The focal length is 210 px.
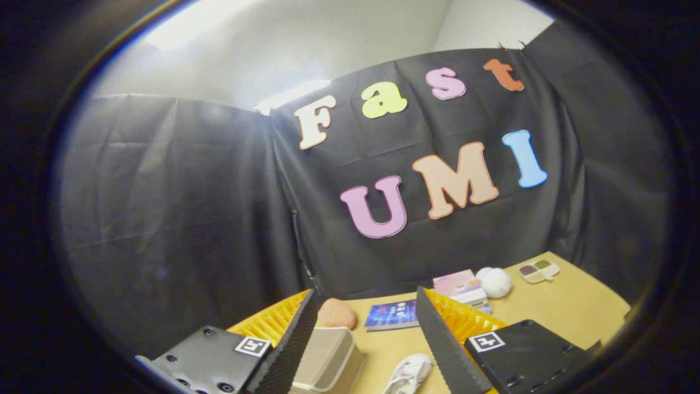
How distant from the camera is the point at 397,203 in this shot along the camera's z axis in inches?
37.95

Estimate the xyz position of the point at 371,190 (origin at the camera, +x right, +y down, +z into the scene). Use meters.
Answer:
(0.102, -0.035, 1.010)

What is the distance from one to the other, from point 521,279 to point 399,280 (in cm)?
60.3

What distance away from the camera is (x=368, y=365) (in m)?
0.40

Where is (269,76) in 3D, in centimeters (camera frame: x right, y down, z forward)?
(-52.8, -88.3, 103.2)

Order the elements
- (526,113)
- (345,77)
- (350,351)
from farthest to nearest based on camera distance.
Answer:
(345,77), (526,113), (350,351)

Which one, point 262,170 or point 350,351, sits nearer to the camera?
point 350,351

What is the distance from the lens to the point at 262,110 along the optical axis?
127.6cm

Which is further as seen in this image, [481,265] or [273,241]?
[273,241]

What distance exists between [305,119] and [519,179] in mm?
1217

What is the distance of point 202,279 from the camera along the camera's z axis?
2.092ft

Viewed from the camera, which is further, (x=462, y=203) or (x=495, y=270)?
(x=462, y=203)

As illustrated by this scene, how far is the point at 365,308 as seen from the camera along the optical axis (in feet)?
2.62

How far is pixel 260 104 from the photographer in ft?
4.09

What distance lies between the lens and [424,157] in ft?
3.00

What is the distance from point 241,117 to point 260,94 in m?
0.27

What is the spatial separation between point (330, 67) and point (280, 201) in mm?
981

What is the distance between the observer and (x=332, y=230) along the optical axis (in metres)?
1.08

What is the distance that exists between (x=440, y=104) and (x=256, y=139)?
3.402 ft

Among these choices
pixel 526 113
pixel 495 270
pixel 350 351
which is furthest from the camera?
pixel 526 113

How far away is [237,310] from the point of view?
27.38 inches

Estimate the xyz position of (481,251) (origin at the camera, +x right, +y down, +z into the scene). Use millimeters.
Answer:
(622, 286, 810)

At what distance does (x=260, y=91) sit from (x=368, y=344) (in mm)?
1641
